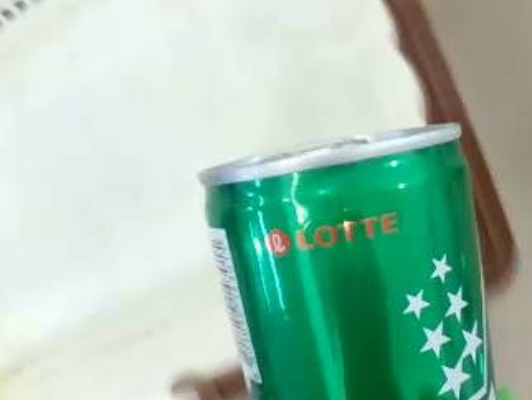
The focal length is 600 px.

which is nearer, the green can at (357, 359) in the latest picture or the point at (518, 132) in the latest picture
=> the green can at (357, 359) in the latest picture
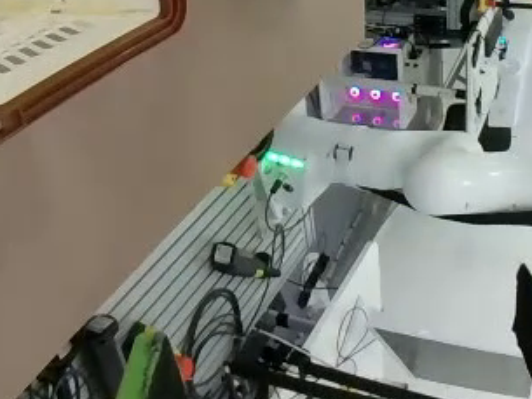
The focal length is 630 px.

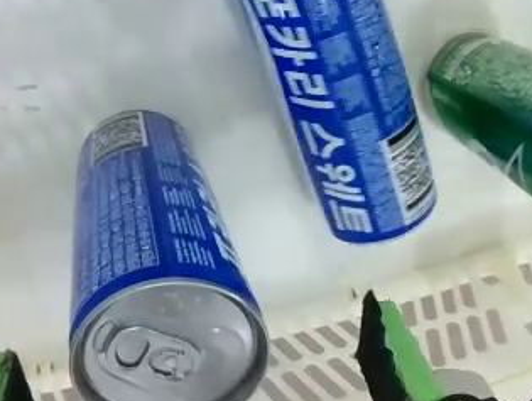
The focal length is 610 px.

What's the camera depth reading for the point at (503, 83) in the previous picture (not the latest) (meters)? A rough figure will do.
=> approximately 2.79m
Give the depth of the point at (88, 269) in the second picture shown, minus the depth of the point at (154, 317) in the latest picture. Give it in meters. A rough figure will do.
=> 0.50m
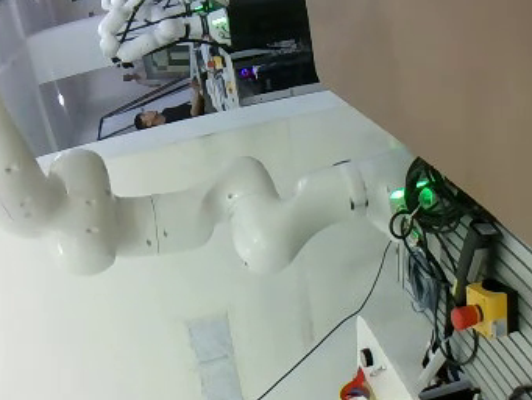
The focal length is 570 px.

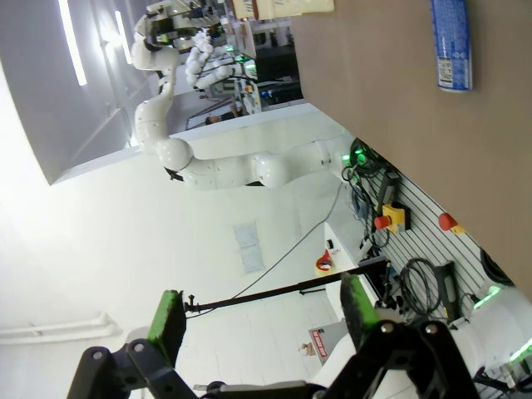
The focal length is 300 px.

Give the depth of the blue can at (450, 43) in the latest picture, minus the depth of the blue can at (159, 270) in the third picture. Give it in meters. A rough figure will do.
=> 0.15m
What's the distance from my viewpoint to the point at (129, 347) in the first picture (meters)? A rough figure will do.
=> approximately 0.38m
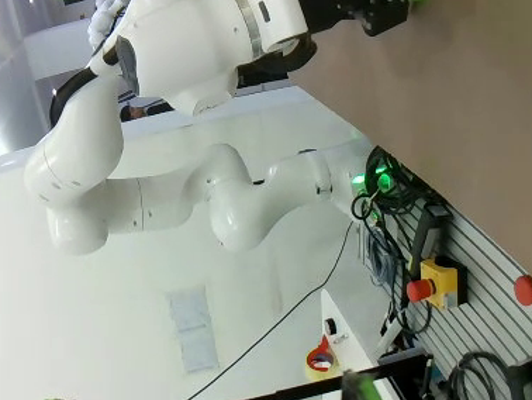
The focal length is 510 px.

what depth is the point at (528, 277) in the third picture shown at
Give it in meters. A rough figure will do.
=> approximately 0.31m
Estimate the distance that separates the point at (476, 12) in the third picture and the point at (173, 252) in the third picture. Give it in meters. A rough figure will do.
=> approximately 0.21m
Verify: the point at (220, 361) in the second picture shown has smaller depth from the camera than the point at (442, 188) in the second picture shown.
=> no
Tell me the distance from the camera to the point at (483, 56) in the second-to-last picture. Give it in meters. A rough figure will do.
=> approximately 0.28m
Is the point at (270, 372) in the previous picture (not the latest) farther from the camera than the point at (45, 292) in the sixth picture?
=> yes
